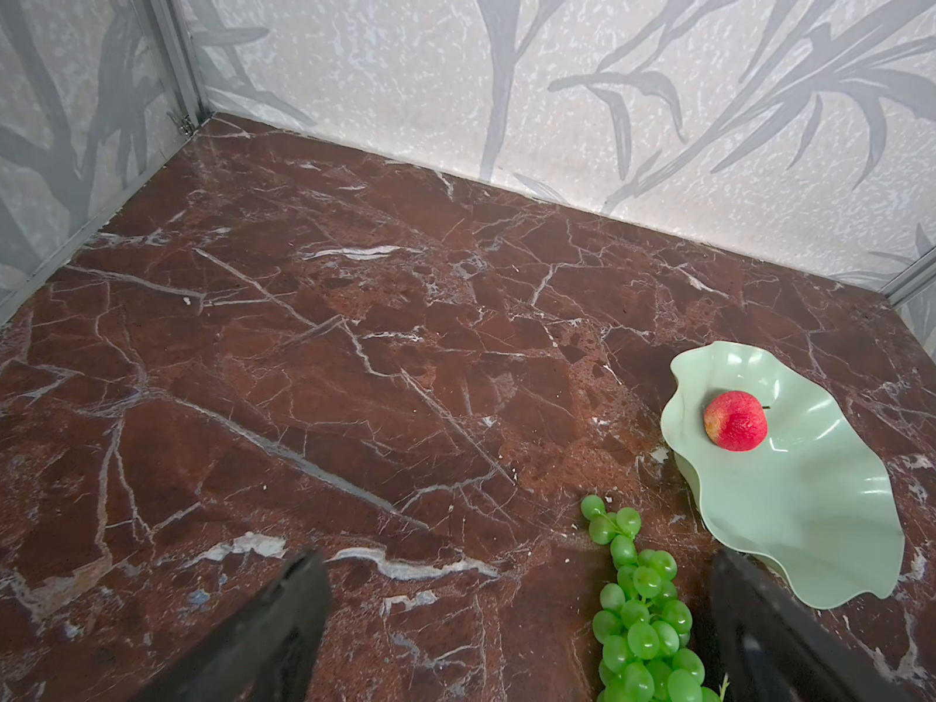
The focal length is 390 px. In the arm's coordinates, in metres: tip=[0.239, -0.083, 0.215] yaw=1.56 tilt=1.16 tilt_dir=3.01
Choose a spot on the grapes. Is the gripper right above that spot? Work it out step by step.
Grapes: pixel (644, 631)
Spot straight below the gripper: (420, 648)
Gap right in the picture ≈ 0.131 m
Gap up in the picture ≈ 0.006 m
Picture right, in the arm's axes = (cos(yaw), sin(yaw)) = (cos(1.56), sin(1.56)) = (0.011, 1.000)
Picture up, in the arm's axes = (-sin(yaw), cos(yaw)) = (-1.000, 0.011)
Move = gap right · picture right + gap up · picture up = 0.131 · (0.011, 1.000) + 0.006 · (-1.000, 0.011) = (-0.005, 0.131) m
Goal = tip + move = (0.239, -0.083) + (-0.005, 0.131) = (0.234, 0.048) m
Length of the move = √((-0.005)² + 0.131²) = 0.131 m
Lined up (within 0.02 m)? 0.131 ≥ 0.02, so no
